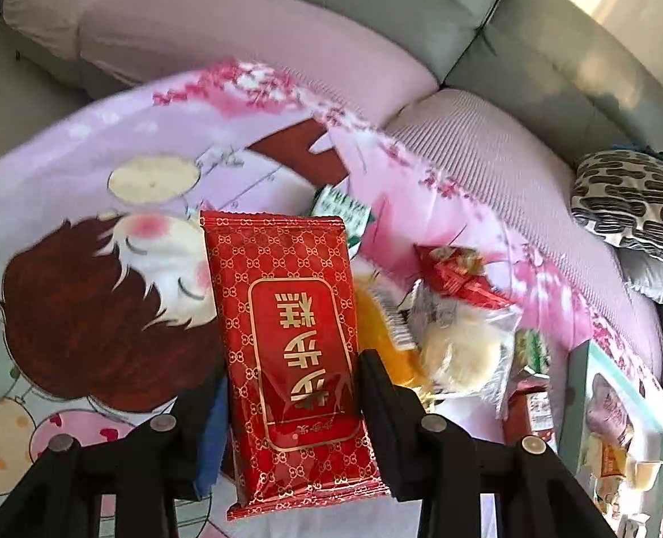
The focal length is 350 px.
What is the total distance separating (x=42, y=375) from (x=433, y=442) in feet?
0.609

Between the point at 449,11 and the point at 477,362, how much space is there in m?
0.972

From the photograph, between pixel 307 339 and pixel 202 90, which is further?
pixel 202 90

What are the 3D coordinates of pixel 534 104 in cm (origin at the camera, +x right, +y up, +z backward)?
(55.1, 43.1, -73.6)

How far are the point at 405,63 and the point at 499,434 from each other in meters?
0.805

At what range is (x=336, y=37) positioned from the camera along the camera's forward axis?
0.637m

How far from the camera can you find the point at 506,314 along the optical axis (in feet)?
0.813

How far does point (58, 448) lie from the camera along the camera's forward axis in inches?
2.17

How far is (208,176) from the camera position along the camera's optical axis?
0.244 meters

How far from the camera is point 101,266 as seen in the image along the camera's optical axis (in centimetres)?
17.8

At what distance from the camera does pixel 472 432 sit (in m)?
0.219

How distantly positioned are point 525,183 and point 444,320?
0.415m

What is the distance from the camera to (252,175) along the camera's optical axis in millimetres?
262

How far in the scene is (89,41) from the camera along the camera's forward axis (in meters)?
0.534

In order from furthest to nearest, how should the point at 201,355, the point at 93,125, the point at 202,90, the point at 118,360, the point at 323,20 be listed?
the point at 323,20 → the point at 202,90 → the point at 93,125 → the point at 201,355 → the point at 118,360

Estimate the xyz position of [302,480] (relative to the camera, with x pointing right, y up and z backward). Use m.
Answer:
(-0.008, -0.067, -0.095)

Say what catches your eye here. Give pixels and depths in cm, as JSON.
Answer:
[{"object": "red packet", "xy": [289, 333], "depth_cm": 11.2}, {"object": "pink cover", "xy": [251, 33], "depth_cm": 52.3}]

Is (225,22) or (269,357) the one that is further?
(225,22)
